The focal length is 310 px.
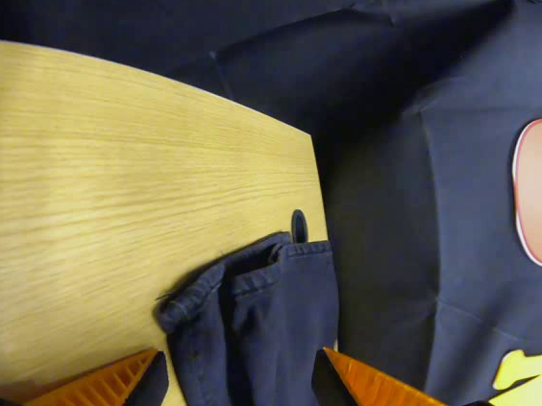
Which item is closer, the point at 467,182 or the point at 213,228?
the point at 213,228

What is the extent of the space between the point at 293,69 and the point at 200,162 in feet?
1.225

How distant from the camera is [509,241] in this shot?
0.376m

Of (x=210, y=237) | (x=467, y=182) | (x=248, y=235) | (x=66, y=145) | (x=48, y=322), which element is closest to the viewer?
(x=48, y=322)

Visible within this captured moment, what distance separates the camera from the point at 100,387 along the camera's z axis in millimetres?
83

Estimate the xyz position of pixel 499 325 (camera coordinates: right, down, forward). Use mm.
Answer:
(398, 219, 377)

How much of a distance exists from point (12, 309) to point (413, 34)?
58.9cm

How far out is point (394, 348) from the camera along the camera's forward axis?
1.464 feet

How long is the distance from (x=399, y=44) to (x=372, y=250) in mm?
386

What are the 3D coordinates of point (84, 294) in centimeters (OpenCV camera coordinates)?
(-8.1, 4.4, 11.0)

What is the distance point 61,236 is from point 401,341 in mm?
522

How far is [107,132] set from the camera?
0.136m

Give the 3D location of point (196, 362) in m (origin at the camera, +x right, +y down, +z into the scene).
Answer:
(-0.042, 0.103, 0.150)

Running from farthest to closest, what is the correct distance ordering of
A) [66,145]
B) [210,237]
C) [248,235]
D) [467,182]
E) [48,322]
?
[467,182] → [248,235] → [210,237] → [66,145] → [48,322]

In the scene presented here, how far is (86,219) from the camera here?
12.0cm

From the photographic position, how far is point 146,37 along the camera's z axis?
0.430 m

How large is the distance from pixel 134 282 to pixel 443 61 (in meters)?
0.520

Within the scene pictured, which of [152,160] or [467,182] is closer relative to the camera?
[152,160]

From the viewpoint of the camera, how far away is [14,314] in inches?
3.09

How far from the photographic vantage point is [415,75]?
408mm

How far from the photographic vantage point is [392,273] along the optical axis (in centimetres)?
44.4

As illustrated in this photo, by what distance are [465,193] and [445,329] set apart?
0.831 ft
